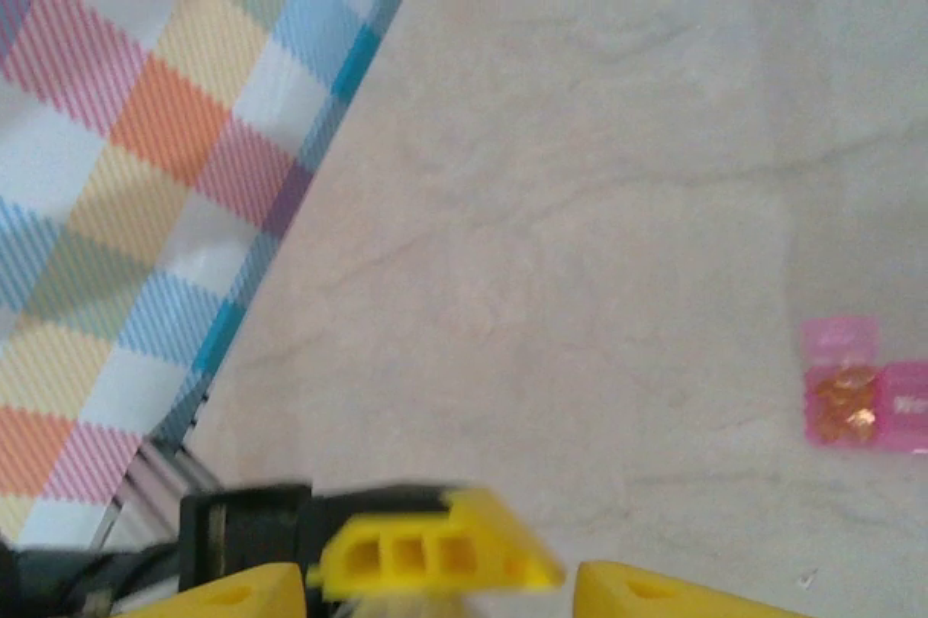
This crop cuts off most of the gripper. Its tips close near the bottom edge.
Camera distance of the pink pill box at <864, 405>? Tell me briefly. -> Depth: 268 millimeters.
How far laterally do the gripper fingers have to travel to be aligned with the pink pill box at <864, 405>? Answer in a sentence. -> It's 192 millimeters to the right.
